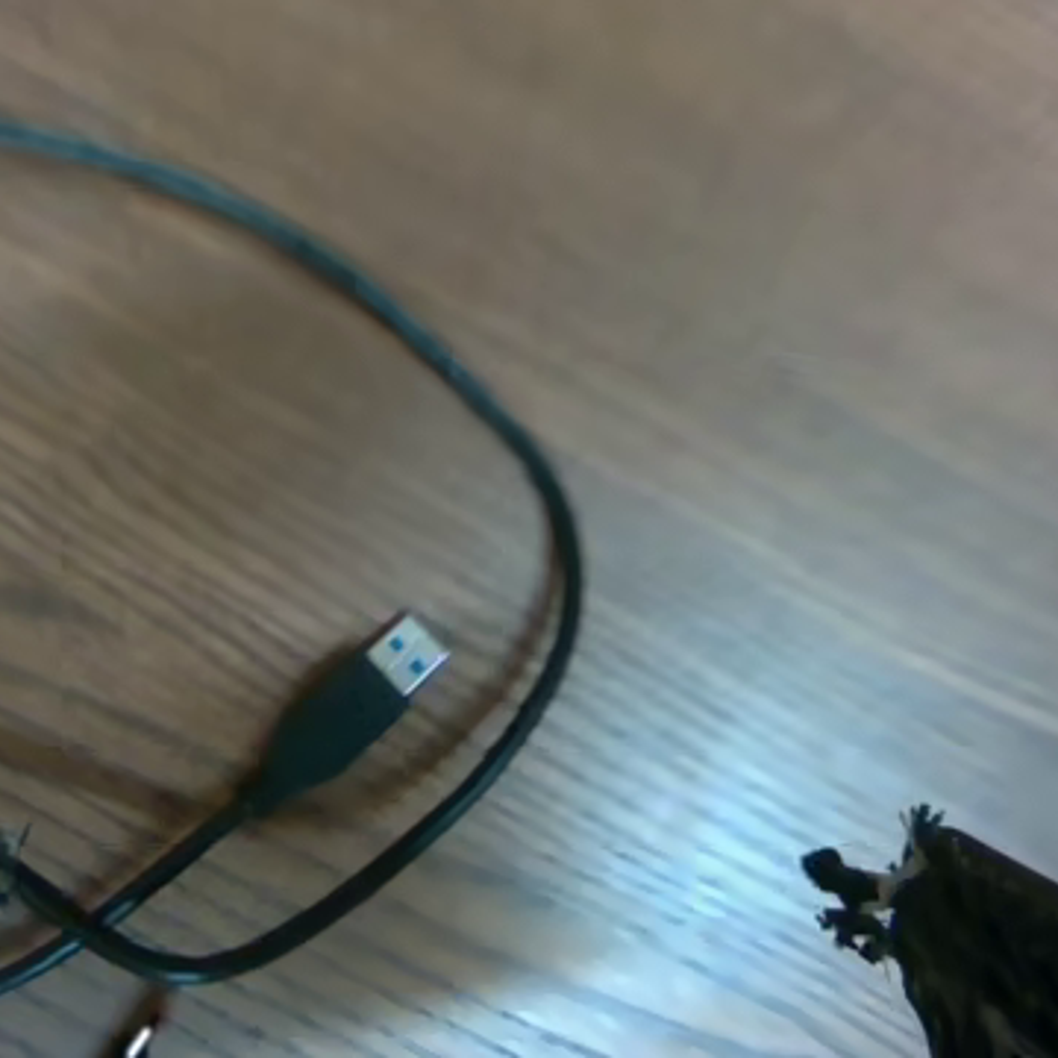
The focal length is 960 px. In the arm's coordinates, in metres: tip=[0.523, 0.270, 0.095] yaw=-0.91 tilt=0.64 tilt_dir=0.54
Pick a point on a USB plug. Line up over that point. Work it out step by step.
USB plug: at (357, 700)
Spot straight below the gripper: (396, 785)
Gap right in the picture ≈ -0.009 m
Gap up in the picture ≈ 0.017 m
Picture right, in the arm's axes = (cos(yaw), sin(yaw)) = (cos(-0.91), sin(-0.91)) = (0.614, -0.790)
Picture up, in the arm's axes = (-sin(yaw), cos(yaw)) = (0.790, 0.614)
Move = gap right × picture right + gap up × picture up = -0.009 × (0.614, -0.790) + 0.017 × (0.790, 0.614) = (0.008, 0.018) m
Target = tip + move = (0.523, 0.270) + (0.008, 0.018) = (0.531, 0.288) m
Distance to move = √(0.008² + 0.018²) = 0.01970 m
Lined up before the move (within 0.02 m)? 0.01970 < 0.02, so yes
